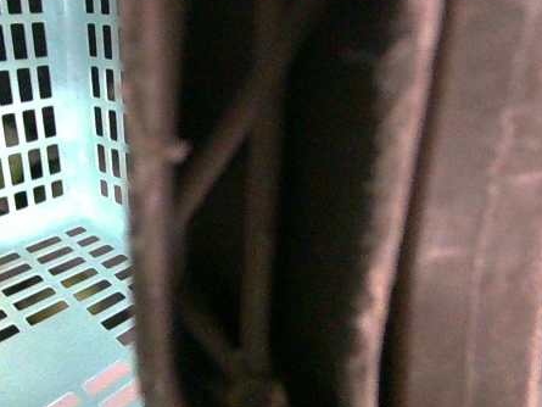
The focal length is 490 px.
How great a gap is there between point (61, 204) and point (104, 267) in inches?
2.66

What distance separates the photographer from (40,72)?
298mm

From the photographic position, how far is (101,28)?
28.3cm

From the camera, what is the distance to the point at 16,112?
292 millimetres

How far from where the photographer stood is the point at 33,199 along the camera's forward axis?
0.324 m

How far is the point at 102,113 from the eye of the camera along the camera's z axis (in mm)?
308

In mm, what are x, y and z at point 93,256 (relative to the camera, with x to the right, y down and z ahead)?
(-119, 36, 319)

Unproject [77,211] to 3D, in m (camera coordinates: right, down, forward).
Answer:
(-0.143, 0.006, 0.348)

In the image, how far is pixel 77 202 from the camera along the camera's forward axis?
347 mm

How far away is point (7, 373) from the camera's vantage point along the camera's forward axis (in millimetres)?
233

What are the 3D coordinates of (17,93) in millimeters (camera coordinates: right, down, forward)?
(-158, -69, 289)

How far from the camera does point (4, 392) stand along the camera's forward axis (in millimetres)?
224

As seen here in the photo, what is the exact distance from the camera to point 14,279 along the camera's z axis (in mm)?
291

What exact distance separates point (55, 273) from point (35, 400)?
96mm
